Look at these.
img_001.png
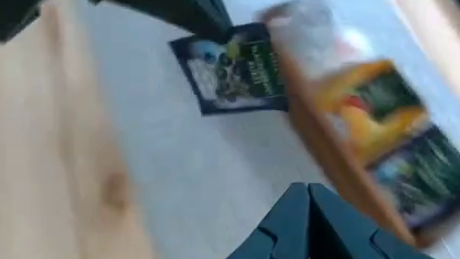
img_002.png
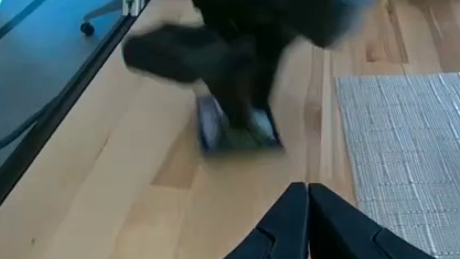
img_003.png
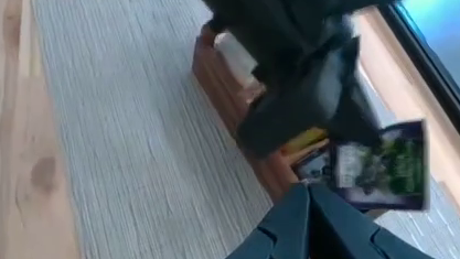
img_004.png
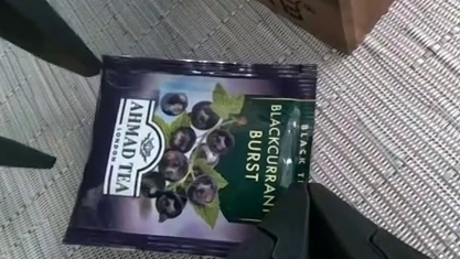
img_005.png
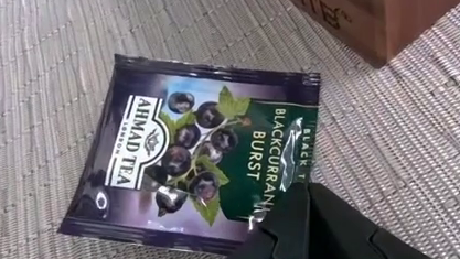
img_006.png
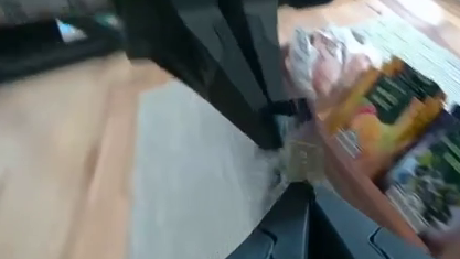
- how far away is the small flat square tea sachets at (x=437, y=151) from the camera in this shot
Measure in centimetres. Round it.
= 21
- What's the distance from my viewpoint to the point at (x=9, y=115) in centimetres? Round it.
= 54
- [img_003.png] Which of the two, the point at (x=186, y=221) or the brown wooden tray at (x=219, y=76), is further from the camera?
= brown wooden tray at (x=219, y=76)
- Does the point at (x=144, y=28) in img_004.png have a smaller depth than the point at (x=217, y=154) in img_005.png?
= No
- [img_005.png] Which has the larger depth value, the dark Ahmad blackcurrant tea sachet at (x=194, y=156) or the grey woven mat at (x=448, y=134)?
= dark Ahmad blackcurrant tea sachet
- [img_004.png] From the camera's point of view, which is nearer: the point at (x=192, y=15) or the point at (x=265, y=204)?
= point at (x=265, y=204)
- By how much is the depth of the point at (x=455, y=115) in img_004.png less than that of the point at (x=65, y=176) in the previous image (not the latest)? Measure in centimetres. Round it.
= 4
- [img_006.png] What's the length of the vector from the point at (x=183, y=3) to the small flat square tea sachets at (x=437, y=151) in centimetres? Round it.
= 18
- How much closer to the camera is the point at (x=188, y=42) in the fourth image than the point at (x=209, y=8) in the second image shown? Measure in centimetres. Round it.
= 8
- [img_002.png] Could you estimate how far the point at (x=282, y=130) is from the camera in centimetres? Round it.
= 30
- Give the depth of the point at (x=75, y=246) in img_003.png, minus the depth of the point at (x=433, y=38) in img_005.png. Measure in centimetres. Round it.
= 17
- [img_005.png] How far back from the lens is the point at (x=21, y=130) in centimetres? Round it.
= 18
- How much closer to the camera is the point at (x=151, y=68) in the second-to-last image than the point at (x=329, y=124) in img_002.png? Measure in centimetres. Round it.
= 15
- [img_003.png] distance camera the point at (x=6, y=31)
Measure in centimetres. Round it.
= 39
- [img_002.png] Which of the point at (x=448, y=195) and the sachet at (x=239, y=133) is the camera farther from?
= sachet at (x=239, y=133)
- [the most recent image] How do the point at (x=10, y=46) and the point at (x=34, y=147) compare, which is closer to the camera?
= point at (x=10, y=46)
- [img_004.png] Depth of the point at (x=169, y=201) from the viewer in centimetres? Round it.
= 14
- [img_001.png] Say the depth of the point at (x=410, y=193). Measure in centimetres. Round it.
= 28
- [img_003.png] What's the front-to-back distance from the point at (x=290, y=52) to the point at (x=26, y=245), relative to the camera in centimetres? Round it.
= 7
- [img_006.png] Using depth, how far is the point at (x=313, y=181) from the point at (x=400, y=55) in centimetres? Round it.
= 35
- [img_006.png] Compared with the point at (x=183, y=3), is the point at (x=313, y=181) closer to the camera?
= Yes
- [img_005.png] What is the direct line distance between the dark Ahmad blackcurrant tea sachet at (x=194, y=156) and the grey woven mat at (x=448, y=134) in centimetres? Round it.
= 8
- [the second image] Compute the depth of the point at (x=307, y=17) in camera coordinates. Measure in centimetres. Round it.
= 23
